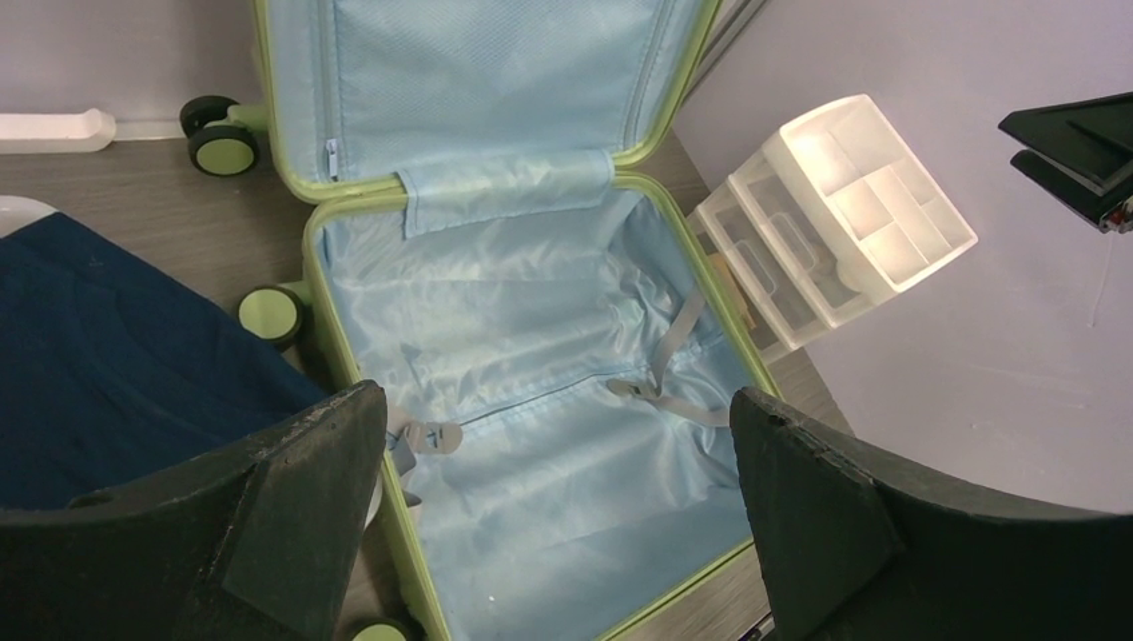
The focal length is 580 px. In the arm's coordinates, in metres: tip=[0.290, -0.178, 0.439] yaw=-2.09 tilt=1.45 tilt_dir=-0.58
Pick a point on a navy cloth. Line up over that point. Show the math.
Navy cloth: pixel (139, 381)
Going straight down, the gripper lands at: (345, 590)
Gap right in the picture ≈ -0.161 m
Gap up in the picture ≈ 0.099 m
Picture right, in the arm's axes = (cos(yaw), sin(yaw)) = (cos(-2.09), sin(-2.09)) = (-0.496, -0.868)
Picture up, in the arm's axes = (-sin(yaw), cos(yaw)) = (0.868, -0.496)
Move = gap right × picture right + gap up × picture up = -0.161 × (-0.496, -0.868) + 0.099 × (0.868, -0.496) = (0.166, 0.091) m
Target = tip + move = (0.290, -0.178) + (0.166, 0.091) = (0.456, -0.087) m
Distance to move = √(0.166² + 0.091²) = 0.189 m
Lined up to begin with (within 0.02 m)? 0.189 ≥ 0.02, so no
